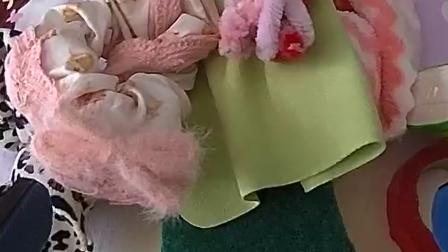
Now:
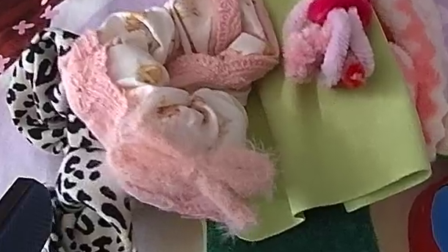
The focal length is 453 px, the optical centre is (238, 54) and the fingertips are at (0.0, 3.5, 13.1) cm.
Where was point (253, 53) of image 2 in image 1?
[190, 33]
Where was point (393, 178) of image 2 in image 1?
[346, 152]
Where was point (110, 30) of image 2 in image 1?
[47, 23]
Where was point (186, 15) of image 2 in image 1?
[124, 1]
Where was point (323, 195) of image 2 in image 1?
[273, 175]
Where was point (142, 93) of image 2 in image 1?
[69, 82]
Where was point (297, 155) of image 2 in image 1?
[244, 135]
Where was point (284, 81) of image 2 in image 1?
[226, 59]
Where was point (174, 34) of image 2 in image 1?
[111, 21]
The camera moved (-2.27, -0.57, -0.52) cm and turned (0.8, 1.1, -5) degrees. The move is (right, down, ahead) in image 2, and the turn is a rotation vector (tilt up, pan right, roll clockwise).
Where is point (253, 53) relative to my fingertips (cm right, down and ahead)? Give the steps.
In image 1: (190, 33)
Lens distortion: small
With the camera's turn undone = (190, 33) rotated by (-0.8, -1.1, 5) degrees = (183, 35)
Parallax in x = 183 - 253 = -70 px
Pixels from centre = 183 - 238 = -55 px
Depth = (focal length * move right - pixels from centre * move ahead) / parallax = (453 * (-2.27) - (-55) * (-0.52)) / (-70) = (-1028.31 - 28.6) / (-70) = -1056.91 / (-70) = 15.1 cm
Right of the camera = (x - centre x) * depth / focal length = (253 - 238) * 15.1 / 453 = 0.5 cm
Down from the camera = (y - centre y) * depth / focal length = (53 - 54) * 15.1 / 453 = 0.0 cm
From the fingertips = (right, down, depth) - fingertips = (0.5, 0.0, 15.1) - (0.0, 3.5, 13.1) = (0.5, -3.5, 2.0) cm
Between the fingers? no
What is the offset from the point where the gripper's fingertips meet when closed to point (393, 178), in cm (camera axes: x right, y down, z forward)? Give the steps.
In image 1: (346, 152)
Lens distortion: too large to triangulate
Depth: about 13.1 cm
Right of the camera: about 4.8 cm
Down from the camera: about 3.9 cm
From the fingertips = (right, down, depth) - fingertips = (4.8, 3.9, 13.1) - (0.0, 3.5, 13.1) = (4.8, 0.4, 0.0) cm
Between the fingers? maybe
